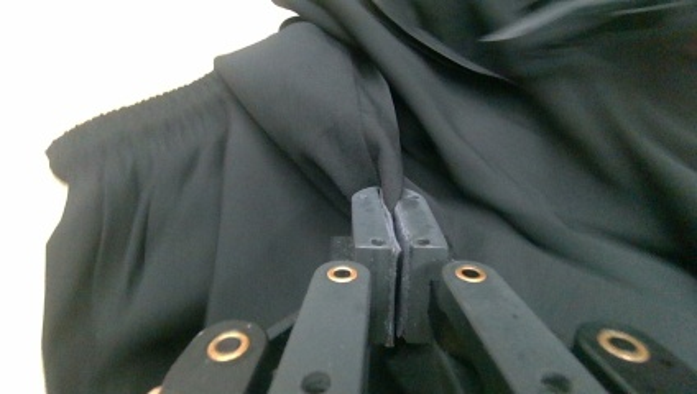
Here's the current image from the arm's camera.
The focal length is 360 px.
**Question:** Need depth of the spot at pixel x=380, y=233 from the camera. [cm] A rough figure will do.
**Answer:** Around 9cm.

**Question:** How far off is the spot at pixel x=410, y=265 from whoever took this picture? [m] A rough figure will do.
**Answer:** Approximately 0.08m.

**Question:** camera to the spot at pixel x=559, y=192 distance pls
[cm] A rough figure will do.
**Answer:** That's 17cm.

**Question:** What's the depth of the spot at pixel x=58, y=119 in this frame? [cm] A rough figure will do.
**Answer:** 19cm or so.

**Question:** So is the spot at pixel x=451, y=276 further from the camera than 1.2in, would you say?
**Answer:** Yes.

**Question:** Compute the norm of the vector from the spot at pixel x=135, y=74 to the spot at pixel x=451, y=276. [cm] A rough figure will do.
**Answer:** About 23cm, straight-line.

